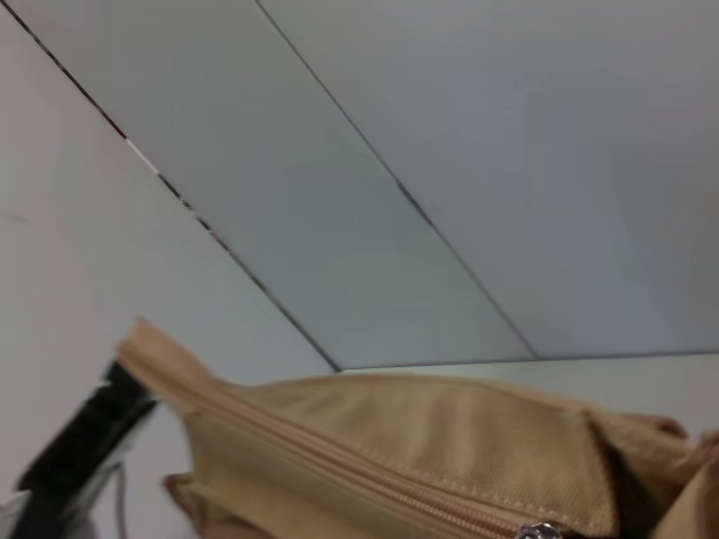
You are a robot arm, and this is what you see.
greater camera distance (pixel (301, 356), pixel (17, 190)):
pixel (301, 356)
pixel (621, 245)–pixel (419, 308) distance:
28 centimeters
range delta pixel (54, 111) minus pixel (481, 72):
42 centimeters
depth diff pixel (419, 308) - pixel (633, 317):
20 centimeters
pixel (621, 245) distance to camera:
47 centimeters
